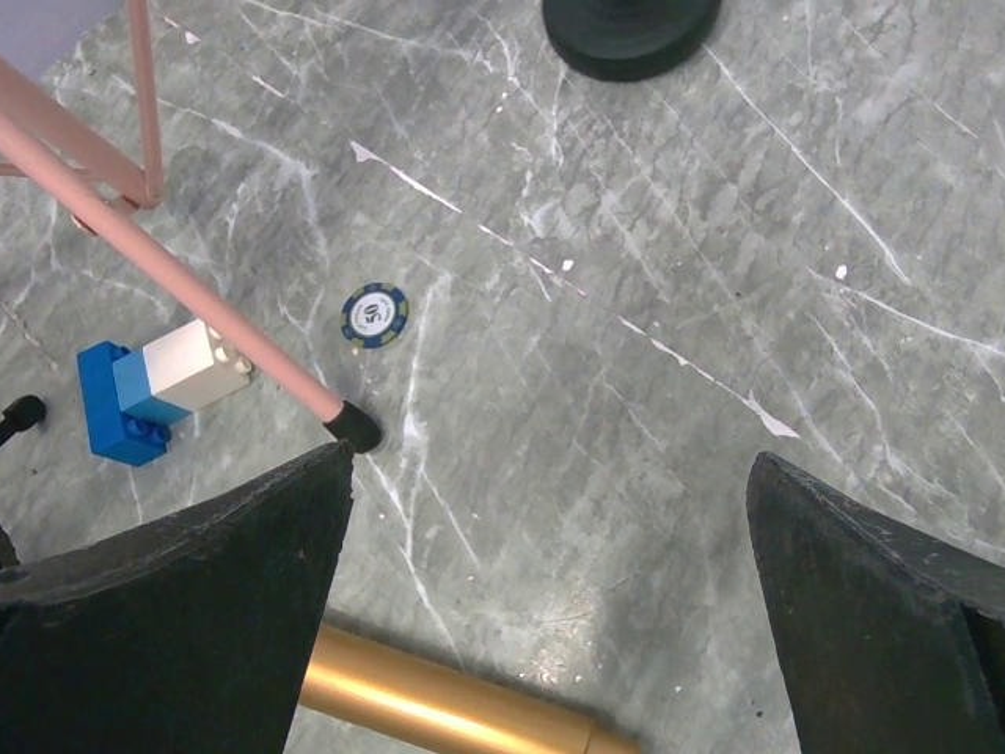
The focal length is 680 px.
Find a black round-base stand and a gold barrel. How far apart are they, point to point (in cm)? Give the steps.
Black round-base stand: at (621, 40), depth ~ 40.0 cm
Gold barrel: at (376, 687), depth ~ 28.8 cm
Offset across the image ~ 35.1 cm
Depth offset = 40.0 - 28.8 = 11.2 cm
Straight-line distance = sqrt(offset across the image**2 + depth offset**2) = sqrt(35.1**2 + 11.2**2) = 36.8 cm
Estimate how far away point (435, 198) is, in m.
0.41
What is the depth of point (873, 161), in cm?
36.0
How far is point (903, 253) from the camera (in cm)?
34.0
